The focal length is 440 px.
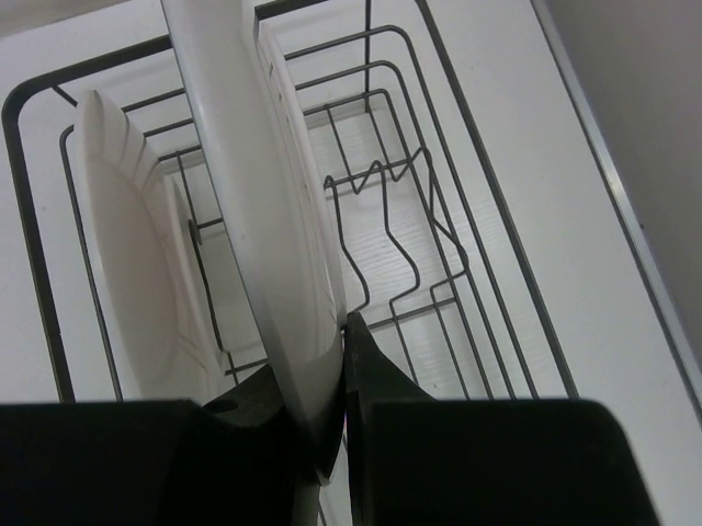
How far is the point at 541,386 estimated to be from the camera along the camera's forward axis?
0.317m

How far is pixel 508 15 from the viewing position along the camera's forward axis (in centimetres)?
36.1

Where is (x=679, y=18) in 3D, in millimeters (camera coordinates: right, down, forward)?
(223, -170, 293)

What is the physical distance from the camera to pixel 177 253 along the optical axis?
0.610 ft

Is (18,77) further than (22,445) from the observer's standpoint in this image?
Yes

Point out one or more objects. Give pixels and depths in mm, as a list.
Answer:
- rack (382, 166): 343 mm

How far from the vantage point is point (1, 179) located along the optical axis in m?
0.354

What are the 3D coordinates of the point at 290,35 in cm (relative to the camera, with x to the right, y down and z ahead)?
(-5.3, -19.5, 36.5)

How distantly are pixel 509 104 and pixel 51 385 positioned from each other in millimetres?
424

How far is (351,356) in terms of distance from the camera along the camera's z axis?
101 millimetres

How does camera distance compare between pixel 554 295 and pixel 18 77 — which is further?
pixel 18 77

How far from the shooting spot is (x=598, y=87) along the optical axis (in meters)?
0.373

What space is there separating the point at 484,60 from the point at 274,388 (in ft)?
1.170

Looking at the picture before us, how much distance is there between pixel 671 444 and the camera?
31.2 cm

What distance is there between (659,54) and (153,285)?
37.4cm

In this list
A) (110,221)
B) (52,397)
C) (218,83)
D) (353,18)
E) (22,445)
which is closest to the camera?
(22,445)

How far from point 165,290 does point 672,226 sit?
0.374 m

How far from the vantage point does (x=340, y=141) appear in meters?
0.349
